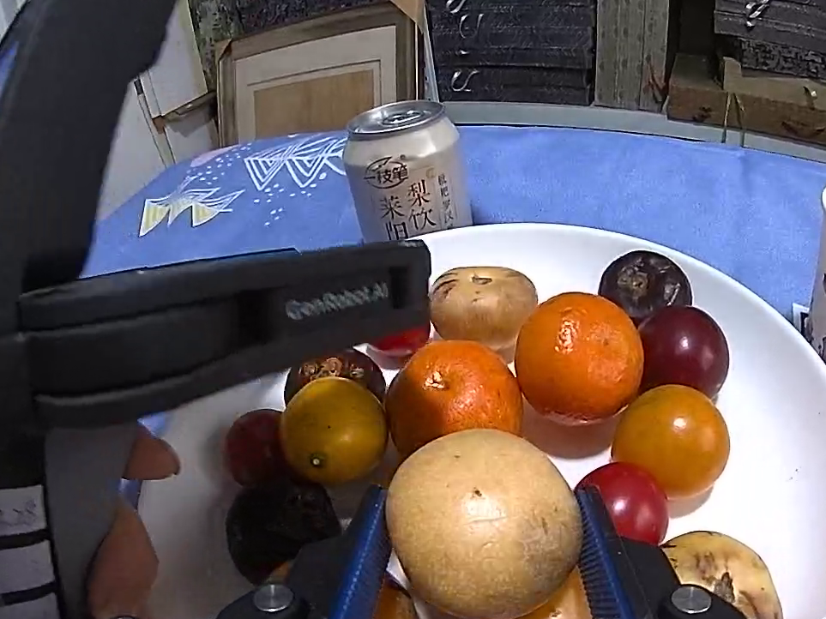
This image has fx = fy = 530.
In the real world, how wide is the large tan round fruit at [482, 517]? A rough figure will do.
4 cm, roughly.
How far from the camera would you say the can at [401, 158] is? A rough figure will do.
24 cm from the camera.
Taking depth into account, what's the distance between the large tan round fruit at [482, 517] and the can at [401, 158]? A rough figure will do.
Straight line: 20 cm.
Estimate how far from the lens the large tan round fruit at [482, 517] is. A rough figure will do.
I'd say 10 cm.
